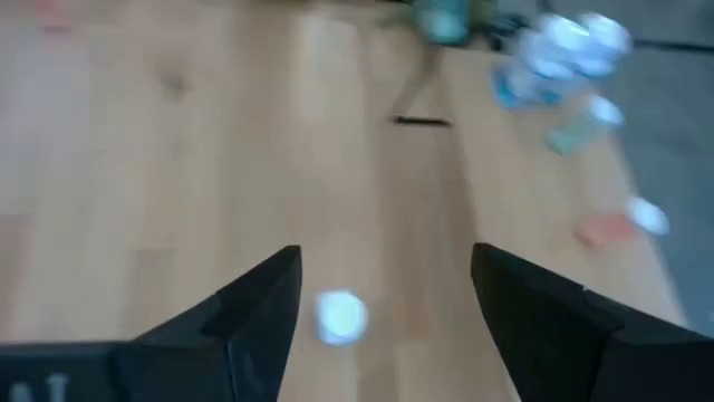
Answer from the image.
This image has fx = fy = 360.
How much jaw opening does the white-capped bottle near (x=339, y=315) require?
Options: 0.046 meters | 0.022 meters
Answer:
0.046 meters
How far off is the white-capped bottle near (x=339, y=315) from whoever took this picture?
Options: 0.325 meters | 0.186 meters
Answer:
0.325 meters
